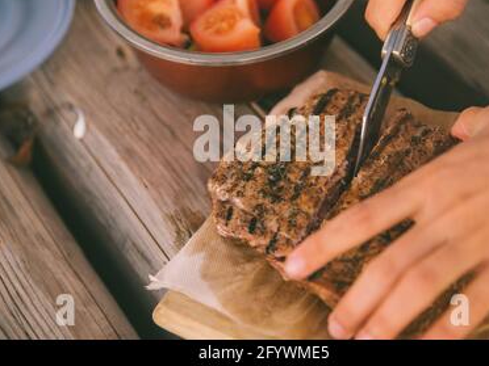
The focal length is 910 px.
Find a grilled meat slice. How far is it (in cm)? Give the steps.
Position in the image: (370, 181)
Opposite edges: (270, 263), (446, 134)
Size in pixels = sqrt((446 - 270)**2 + (263 - 134)**2) = 218 px
True size ~ 12.6 cm
Depth = focal length * true size / size in pixels = 910 * 12.6 / 218 = 52.6 cm
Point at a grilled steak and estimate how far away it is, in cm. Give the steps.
Position in the image: (317, 200)
Opposite edges: (225, 236), (441, 129)
Size in pixels = sqrt((441 - 225)**2 + (236 - 129)**2) = 241 px
True size ~ 13.9 cm
Depth = focal length * true size / size in pixels = 910 * 13.9 / 241 = 52.5 cm
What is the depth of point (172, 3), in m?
0.611
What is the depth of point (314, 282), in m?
0.497
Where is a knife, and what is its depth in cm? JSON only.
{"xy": [391, 68], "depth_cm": 52.7}
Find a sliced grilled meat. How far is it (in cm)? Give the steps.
Position in the image: (287, 184)
Opposite edges: (235, 238), (366, 96)
Size in pixels = sqrt((366 - 235)**2 + (238 - 96)**2) = 193 px
True size ~ 11.1 cm
Depth = focal length * true size / size in pixels = 910 * 11.1 / 193 = 52.3 cm
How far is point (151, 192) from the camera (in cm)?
59.2
